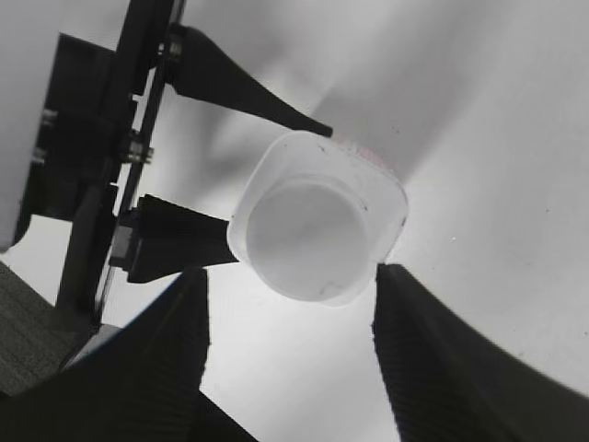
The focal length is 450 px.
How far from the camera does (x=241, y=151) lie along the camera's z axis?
27.1 cm

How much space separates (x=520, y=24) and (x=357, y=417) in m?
0.24

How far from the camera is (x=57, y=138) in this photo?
5.59 inches

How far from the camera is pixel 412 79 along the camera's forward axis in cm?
24.6

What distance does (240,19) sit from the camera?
10.13 inches

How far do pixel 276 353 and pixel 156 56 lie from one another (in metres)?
0.20

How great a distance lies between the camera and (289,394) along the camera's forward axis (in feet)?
0.95

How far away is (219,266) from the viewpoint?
0.926 feet

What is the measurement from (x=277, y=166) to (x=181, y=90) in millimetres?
45

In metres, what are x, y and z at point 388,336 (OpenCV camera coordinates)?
(0.022, 0.031, 0.107)

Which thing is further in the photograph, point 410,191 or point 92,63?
point 410,191

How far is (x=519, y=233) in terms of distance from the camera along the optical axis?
9.82 inches

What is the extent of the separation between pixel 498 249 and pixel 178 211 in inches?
6.86

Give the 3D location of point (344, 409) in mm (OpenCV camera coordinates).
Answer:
(30, 128, 283)

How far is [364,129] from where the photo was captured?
25.5 cm

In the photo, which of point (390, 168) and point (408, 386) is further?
point (390, 168)

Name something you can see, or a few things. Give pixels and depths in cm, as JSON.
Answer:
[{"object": "cap", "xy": [308, 235], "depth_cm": 13.7}]

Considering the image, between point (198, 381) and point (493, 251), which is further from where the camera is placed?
point (493, 251)
